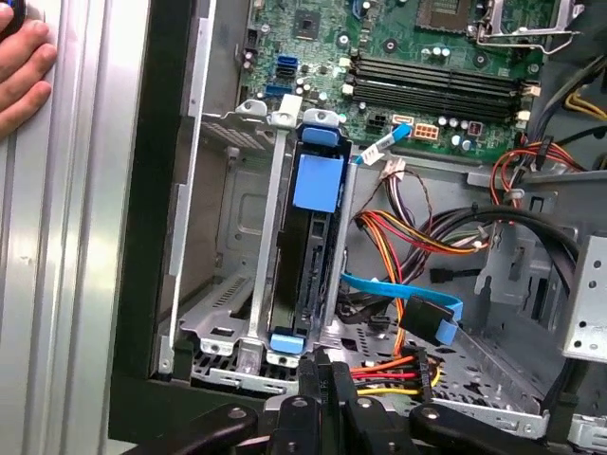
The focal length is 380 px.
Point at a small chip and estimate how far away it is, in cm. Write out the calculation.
Location: (306, 24)
Edge pixels: (294, 23), (319, 26)
Apparent size = sqrt((319 - 294)^2 + (26 - 23)^2) = 25 px
Physical size ≈ 2.0 cm
Depth = focal length * physical size / apparent size = 380 * 2.0 / 25 = 30.4 cm
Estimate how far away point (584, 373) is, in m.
0.20
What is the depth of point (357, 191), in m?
0.33
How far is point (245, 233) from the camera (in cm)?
34.4
